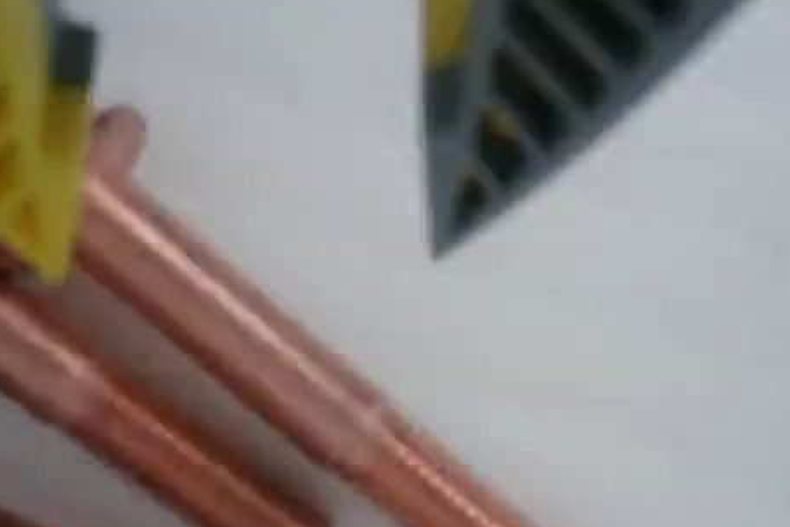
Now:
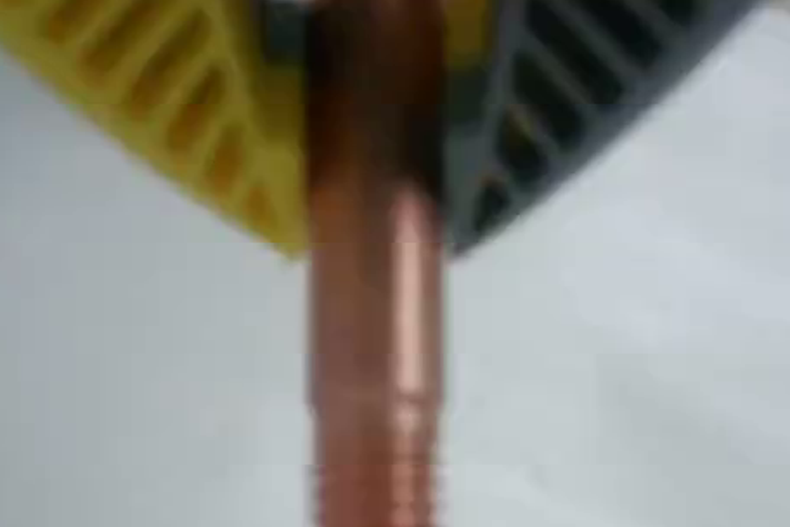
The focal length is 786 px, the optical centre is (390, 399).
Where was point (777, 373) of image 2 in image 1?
out of view
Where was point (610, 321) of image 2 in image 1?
out of view
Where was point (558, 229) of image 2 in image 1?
out of view
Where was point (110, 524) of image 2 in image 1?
out of view
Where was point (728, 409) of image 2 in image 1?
out of view
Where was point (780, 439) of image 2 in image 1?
out of view
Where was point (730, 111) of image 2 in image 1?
out of view
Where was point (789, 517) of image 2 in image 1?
out of view
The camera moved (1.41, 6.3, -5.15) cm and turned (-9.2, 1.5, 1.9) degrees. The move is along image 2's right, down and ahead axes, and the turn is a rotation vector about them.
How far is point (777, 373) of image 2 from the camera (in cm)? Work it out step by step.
Same point in image 1: out of view, so can't triangulate
Estimated depth: about 23.3 cm
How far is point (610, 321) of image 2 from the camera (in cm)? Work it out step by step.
Same point in image 1: out of view, so can't triangulate
Estimated depth: about 23.1 cm
